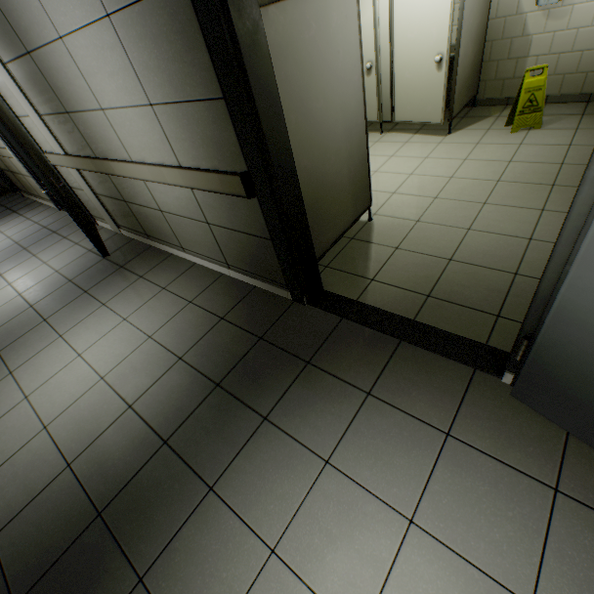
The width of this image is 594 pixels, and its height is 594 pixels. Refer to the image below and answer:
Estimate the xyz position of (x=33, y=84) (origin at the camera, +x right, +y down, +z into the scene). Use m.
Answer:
(-2.68, -2.17, 3.22)

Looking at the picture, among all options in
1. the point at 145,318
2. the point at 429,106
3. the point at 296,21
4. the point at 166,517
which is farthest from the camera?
the point at 429,106

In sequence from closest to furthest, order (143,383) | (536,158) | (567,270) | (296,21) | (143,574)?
(567,270) → (143,574) → (296,21) → (143,383) → (536,158)

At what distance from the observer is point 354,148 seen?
2.81 metres

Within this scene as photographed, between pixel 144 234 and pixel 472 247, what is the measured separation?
12.9 ft

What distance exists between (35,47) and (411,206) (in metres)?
3.80

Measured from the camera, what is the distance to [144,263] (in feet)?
13.0

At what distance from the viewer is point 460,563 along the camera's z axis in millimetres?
1386

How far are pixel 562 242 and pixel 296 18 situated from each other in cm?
194

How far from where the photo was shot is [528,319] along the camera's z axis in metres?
1.55

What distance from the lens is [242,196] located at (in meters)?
2.24

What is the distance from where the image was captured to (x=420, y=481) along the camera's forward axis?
1.64 meters

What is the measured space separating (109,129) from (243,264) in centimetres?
171

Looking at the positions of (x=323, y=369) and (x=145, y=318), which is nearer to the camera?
(x=323, y=369)

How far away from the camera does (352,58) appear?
2424 millimetres

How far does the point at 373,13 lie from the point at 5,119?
15.3ft

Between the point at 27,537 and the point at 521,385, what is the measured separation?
9.90 feet

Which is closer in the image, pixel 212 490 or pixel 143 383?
pixel 212 490

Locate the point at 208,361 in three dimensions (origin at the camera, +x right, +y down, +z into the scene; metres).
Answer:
(-0.72, 0.53, 2.56)

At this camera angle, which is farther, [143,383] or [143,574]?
[143,383]

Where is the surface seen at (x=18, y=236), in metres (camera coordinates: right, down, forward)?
(-5.01, -1.08, 5.66)

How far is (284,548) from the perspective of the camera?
5.14 ft

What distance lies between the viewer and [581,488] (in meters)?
1.47
